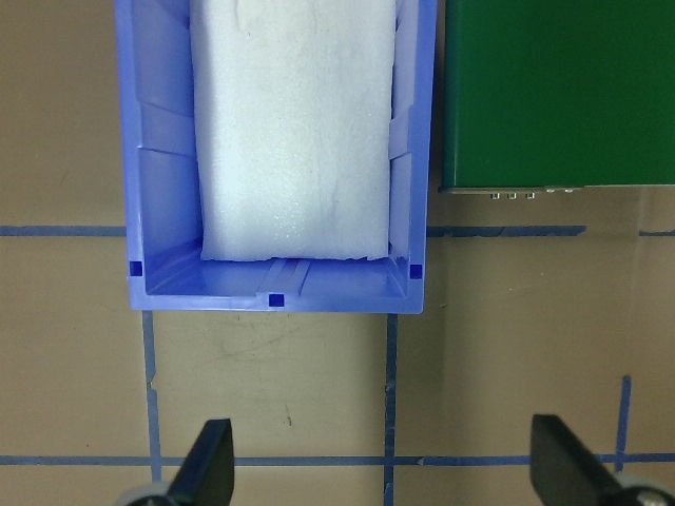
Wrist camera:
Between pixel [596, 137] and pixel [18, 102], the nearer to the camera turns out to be pixel [596, 137].
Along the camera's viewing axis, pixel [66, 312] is 0.48 m out.
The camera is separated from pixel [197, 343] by 0.48 m.
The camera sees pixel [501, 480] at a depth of 0.51 m.
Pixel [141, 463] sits 0.50 m from the camera.
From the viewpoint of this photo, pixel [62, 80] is 0.44 m away.
